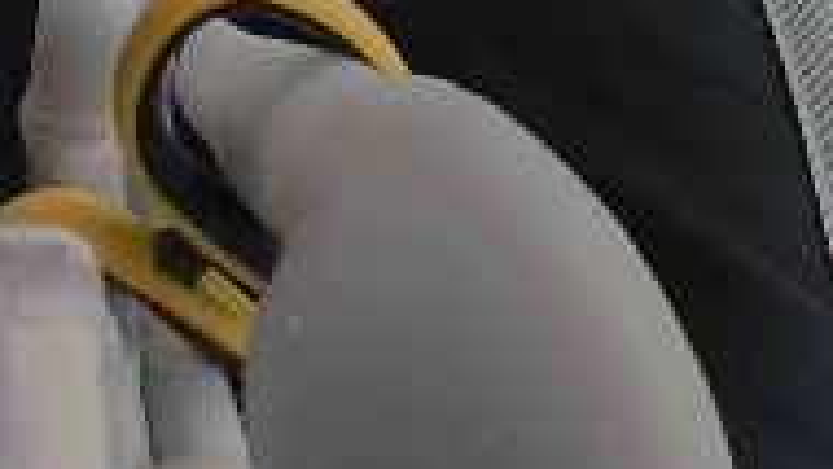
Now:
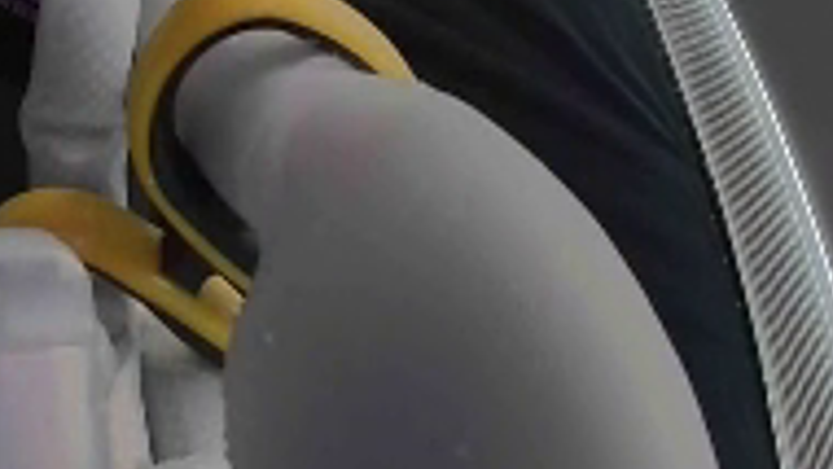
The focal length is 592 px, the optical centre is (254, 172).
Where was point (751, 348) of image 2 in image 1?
[787, 100]
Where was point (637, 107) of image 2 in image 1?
out of view
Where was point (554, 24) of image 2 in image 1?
out of view
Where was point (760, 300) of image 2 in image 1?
[796, 56]
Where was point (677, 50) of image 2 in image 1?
out of view
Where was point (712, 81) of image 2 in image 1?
out of view
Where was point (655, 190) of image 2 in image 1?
out of view
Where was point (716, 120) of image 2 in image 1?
out of view
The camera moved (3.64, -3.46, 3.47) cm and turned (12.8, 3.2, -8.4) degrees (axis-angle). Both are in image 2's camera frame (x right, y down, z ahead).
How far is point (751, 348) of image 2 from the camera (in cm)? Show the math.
Same point in image 1: (787, 100)
Lens distortion: too large to triangulate
Depth by eye ≈ 109.0 cm
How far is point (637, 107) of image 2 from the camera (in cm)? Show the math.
Same point in image 1: out of view, so can't triangulate
Depth by eye ≈ 128.3 cm
